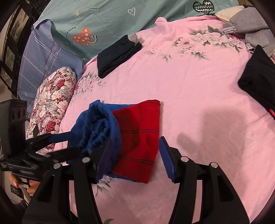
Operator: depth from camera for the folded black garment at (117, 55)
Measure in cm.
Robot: The camera is 38.6 cm from the folded black garment at (117, 55).
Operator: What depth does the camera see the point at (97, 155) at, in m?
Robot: 0.082 m.
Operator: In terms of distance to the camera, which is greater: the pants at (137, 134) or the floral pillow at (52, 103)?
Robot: The floral pillow is the more distant one.
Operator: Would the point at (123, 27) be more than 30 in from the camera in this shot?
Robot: Nope
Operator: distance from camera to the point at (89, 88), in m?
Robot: Approximately 0.466 m.
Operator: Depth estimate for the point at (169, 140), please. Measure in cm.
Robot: Maybe 17.4 cm.
